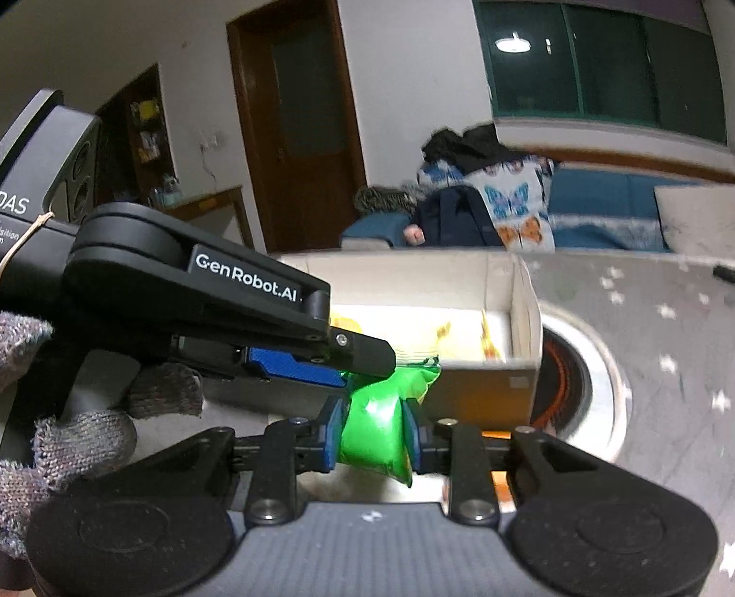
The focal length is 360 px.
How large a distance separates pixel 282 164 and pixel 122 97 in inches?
78.06

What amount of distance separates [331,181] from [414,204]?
3.237 feet

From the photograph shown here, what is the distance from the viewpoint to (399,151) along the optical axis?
194.3 centimetres

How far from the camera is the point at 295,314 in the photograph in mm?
104

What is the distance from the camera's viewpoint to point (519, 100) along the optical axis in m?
2.071

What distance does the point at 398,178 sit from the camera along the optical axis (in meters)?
2.016

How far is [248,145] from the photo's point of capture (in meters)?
2.222

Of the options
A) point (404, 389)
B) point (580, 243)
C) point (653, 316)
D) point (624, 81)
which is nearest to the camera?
point (404, 389)

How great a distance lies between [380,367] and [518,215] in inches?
60.26

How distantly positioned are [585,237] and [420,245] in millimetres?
884

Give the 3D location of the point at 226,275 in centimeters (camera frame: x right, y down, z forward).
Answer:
(-3.8, -0.6, 9.0)

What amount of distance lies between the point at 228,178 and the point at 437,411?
2624mm

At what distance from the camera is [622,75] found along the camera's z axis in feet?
5.496

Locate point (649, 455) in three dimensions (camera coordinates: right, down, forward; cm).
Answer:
(19.2, 10.3, 16.5)

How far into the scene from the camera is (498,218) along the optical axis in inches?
58.58

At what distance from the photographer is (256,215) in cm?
248.0

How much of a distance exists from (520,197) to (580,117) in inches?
50.24

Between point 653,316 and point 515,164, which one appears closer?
point 653,316

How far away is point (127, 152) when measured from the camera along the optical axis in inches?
110.17

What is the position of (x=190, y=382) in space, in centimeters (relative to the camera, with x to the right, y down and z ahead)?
(-6.6, 3.0, 11.7)

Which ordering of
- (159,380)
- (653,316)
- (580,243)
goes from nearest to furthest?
(159,380) < (653,316) < (580,243)

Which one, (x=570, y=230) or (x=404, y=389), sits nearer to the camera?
(x=404, y=389)

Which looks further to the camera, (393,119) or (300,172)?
(300,172)
